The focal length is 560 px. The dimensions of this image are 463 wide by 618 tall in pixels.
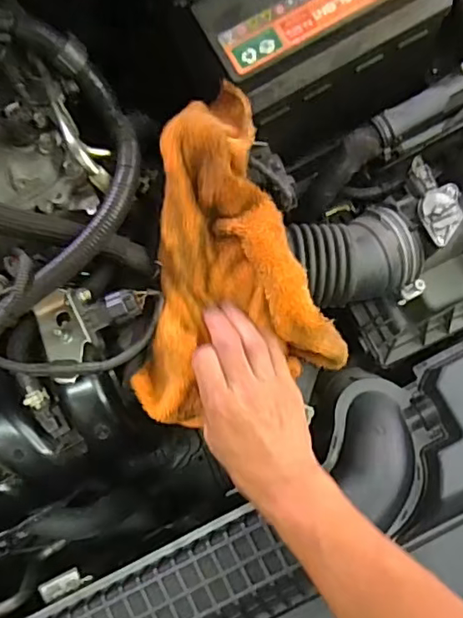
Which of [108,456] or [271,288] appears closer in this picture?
[271,288]

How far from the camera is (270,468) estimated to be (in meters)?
0.436

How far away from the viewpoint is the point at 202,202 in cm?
46.8

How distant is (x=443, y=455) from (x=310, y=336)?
160 mm

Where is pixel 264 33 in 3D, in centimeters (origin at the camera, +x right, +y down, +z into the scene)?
(2.7, -22.4, 48.6)

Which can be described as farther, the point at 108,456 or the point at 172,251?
the point at 108,456

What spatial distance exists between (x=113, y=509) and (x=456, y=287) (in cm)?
55.5

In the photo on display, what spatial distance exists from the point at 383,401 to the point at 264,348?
14.7cm

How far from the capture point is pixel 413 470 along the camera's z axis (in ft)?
1.659

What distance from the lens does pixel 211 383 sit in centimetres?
43.8

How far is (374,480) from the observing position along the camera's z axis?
0.487 metres

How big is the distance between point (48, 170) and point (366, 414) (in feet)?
1.176

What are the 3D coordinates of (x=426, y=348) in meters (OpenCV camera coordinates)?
(0.204, 0.043, 0.585)

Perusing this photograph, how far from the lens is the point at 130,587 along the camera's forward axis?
1.558 ft

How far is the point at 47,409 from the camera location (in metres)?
0.502

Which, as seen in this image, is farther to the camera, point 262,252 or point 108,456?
point 108,456

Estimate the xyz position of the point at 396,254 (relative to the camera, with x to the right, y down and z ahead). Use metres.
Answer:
(0.144, -0.046, 0.496)

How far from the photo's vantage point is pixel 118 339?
555 millimetres

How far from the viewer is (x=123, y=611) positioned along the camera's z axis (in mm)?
467

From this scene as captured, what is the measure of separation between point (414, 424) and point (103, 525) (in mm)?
483

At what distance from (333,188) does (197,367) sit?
0.216m

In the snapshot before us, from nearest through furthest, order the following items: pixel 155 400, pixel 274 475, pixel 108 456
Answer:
pixel 274 475 → pixel 155 400 → pixel 108 456

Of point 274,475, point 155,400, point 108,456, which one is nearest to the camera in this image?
point 274,475
